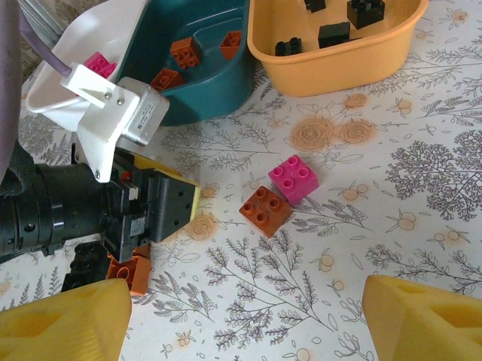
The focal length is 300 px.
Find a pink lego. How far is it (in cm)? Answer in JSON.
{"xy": [294, 180], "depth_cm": 25.4}
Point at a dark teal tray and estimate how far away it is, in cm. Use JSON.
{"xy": [219, 93], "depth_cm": 31.1}
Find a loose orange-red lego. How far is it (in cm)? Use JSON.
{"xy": [265, 211], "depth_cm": 24.8}
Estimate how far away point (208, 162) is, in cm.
32.3
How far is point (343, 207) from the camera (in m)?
0.247
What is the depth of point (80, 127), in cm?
22.0
